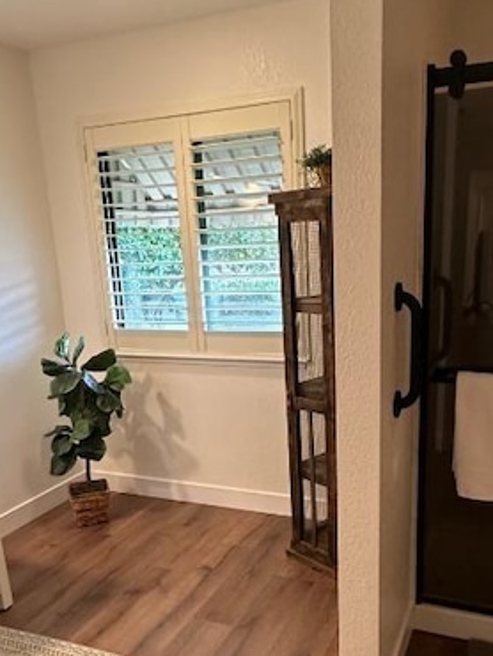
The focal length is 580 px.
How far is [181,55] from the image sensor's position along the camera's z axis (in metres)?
3.04

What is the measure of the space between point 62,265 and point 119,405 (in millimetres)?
912

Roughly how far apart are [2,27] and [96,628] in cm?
271

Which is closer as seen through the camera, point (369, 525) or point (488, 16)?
point (369, 525)

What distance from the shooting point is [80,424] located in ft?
9.85

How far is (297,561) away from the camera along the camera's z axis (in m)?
2.56

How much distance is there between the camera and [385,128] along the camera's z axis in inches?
55.4

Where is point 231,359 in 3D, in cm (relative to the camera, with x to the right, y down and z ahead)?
(-7, 20, 308)

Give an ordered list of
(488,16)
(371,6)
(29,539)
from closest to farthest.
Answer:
(371,6)
(488,16)
(29,539)

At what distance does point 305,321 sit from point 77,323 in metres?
1.52

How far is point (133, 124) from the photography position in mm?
3175

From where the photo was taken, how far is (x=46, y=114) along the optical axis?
340 centimetres

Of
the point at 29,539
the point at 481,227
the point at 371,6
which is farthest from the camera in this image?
the point at 29,539

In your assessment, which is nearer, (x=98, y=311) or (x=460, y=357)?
(x=460, y=357)

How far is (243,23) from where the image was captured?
9.50 feet

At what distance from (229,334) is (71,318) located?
103 centimetres

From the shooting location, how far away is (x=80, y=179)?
3.36 metres

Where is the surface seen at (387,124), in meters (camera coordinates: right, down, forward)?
(0.33, -0.45, 1.42)

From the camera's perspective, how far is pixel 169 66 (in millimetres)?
3073

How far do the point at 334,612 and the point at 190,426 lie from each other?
55.4 inches

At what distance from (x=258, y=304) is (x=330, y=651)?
5.48 ft

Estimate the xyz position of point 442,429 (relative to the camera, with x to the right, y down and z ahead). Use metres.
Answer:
(0.70, 0.37, 1.98)

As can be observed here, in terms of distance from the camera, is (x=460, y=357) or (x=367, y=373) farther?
(x=460, y=357)
